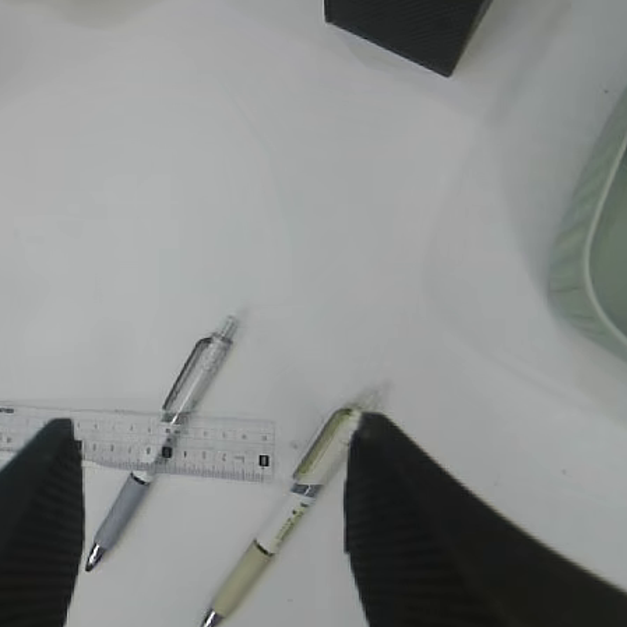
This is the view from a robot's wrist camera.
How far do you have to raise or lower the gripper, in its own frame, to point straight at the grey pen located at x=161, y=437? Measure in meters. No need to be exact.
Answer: down 0.14
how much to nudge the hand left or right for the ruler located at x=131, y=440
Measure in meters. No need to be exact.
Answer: left 0.04
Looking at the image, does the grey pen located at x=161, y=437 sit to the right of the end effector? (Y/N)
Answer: N
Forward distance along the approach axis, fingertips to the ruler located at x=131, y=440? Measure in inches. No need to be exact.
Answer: 7
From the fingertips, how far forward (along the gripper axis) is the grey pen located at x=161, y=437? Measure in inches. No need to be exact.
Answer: 7
